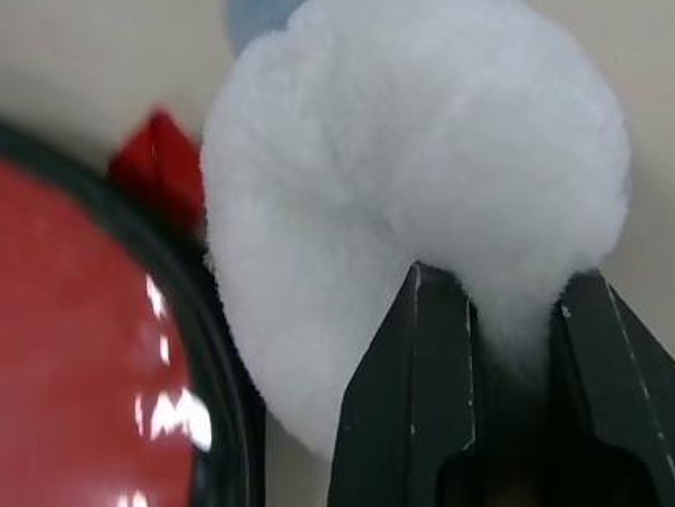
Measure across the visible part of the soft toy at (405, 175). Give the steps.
Real span ~ 6.5 cm
Endpoints: (208, 214), (626, 133)
Apparent span = sqrt((626 - 208)**2 + (214 - 133)**2) = 426 px
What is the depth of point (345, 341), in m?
0.093
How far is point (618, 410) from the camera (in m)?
0.063
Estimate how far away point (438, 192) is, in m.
0.080
